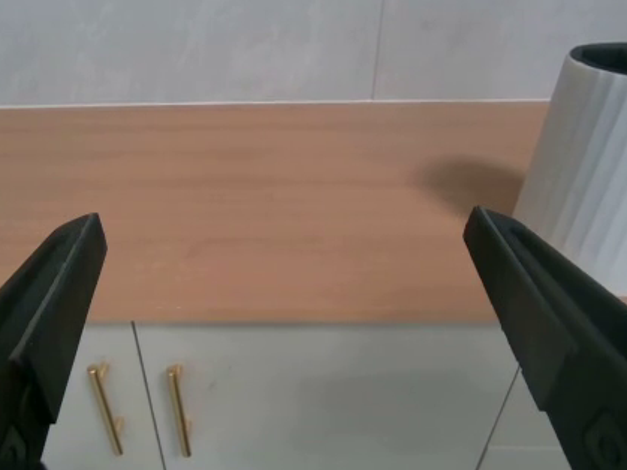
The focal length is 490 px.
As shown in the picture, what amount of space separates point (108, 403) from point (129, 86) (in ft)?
1.984

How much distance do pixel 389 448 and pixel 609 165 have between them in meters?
0.392

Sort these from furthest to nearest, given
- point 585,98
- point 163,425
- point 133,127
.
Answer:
point 133,127 > point 163,425 > point 585,98

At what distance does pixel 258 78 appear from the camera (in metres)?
0.896

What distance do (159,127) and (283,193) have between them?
315 millimetres

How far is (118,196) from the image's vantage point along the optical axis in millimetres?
591

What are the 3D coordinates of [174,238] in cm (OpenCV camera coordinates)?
(-15.3, 0.4, 51.6)

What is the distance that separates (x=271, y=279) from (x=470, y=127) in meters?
0.524

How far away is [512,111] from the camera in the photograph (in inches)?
36.20

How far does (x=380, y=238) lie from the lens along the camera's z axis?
21.16 inches

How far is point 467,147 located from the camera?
769mm

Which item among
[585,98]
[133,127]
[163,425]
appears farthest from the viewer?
[133,127]

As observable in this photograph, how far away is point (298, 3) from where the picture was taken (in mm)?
834

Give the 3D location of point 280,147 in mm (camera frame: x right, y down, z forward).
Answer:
(-51, -133, 737)

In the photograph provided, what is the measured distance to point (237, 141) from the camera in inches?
29.71

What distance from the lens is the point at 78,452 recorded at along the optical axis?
58.4cm

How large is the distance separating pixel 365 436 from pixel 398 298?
0.221 meters

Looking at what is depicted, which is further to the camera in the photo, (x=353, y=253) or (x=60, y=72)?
(x=60, y=72)

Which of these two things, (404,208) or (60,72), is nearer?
(404,208)

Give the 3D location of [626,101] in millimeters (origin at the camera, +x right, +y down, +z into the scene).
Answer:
(236, -102, 398)

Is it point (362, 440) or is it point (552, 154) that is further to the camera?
point (362, 440)

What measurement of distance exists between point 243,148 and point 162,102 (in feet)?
0.924

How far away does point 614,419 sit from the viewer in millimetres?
82
